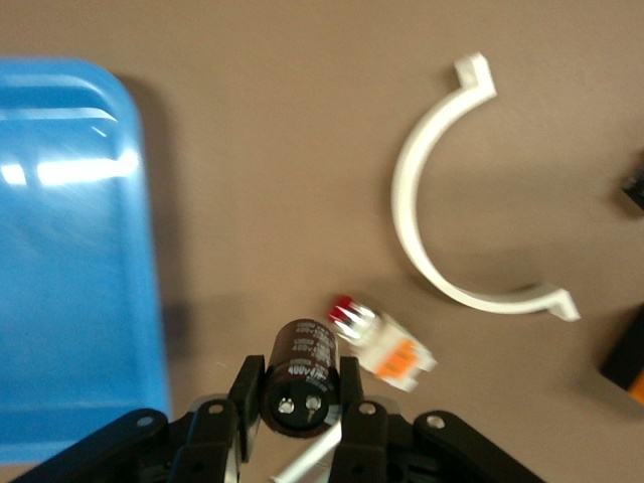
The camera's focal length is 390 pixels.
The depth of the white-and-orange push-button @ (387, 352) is 27.2 cm.
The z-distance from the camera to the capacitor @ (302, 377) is 13.5 cm.
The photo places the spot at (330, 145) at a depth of 27.3 cm.
